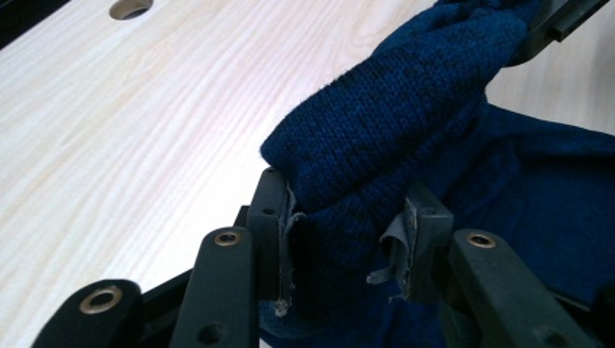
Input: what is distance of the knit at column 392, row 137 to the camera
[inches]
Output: 3.3 inches from the camera.
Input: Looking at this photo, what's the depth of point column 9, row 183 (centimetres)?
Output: 23.8 centimetres or so.
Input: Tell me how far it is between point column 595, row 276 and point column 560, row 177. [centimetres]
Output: About 5.9 centimetres apart.
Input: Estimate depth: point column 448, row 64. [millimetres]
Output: Its depth is about 83 millimetres.
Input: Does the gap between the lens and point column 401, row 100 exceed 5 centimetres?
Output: yes
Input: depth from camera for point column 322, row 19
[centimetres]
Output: Somewhere near 30.7 centimetres.
